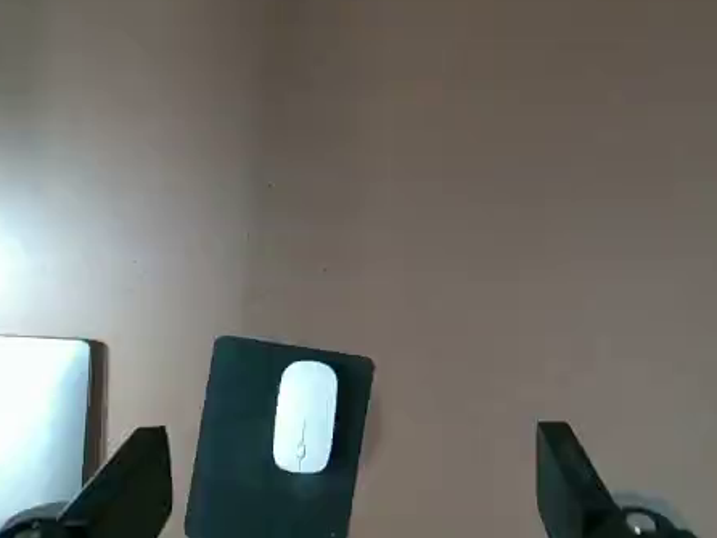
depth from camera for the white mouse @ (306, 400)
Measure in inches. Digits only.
24.3
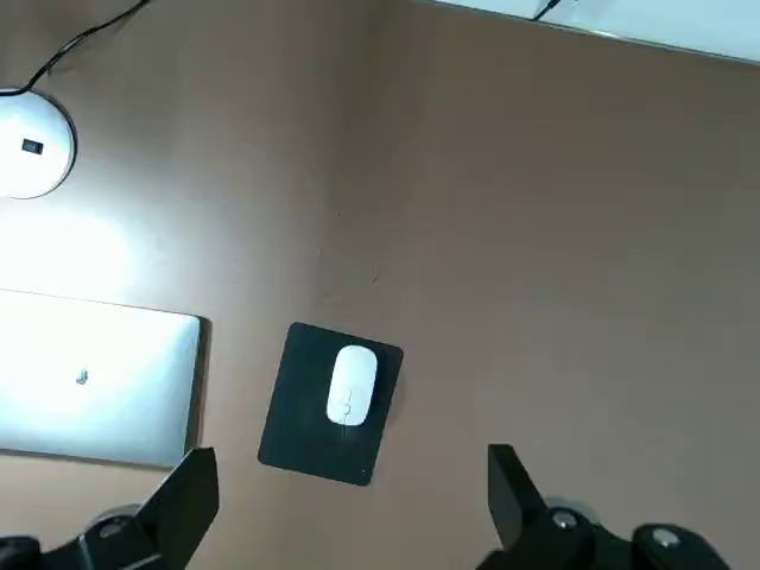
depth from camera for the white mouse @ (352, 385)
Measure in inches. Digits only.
24.8
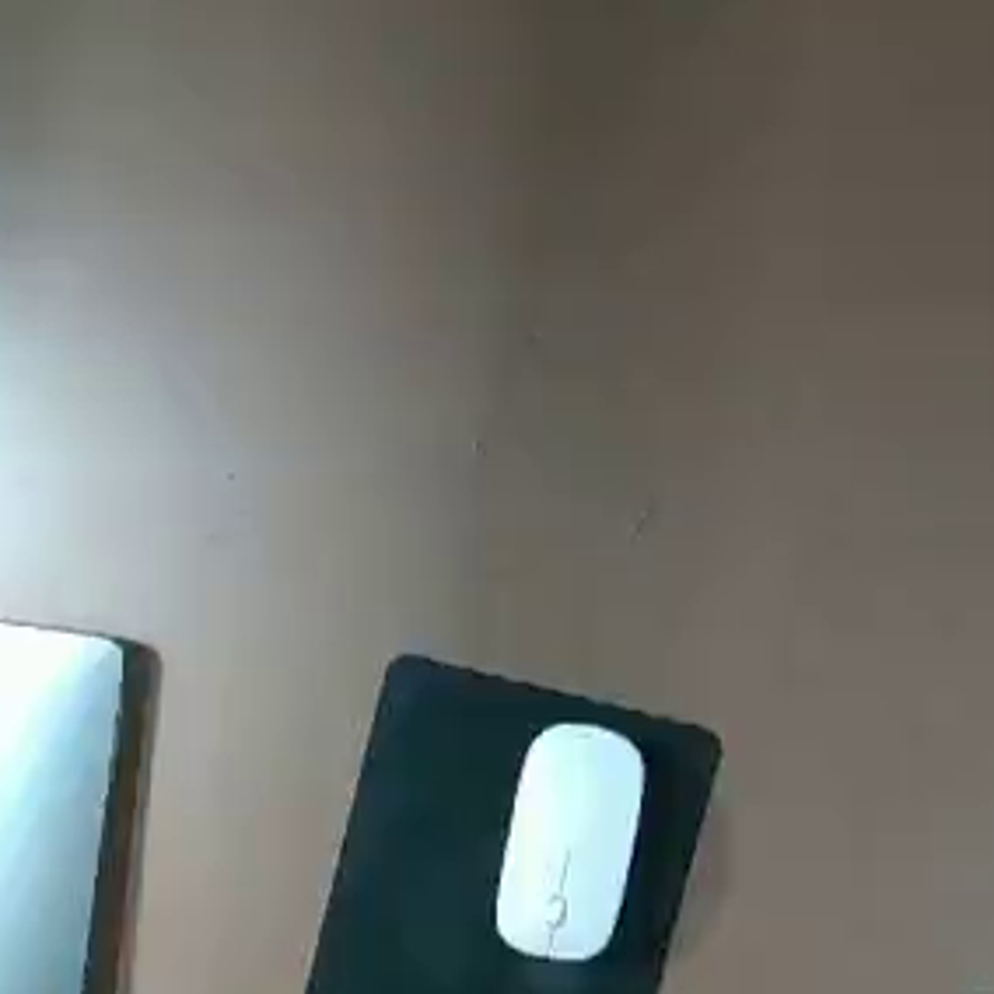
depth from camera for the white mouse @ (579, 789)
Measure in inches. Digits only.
24.9
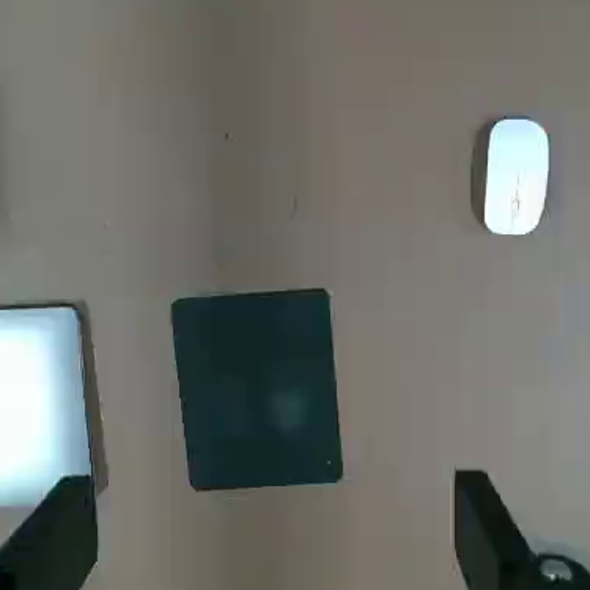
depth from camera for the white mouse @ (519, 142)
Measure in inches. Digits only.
23.0
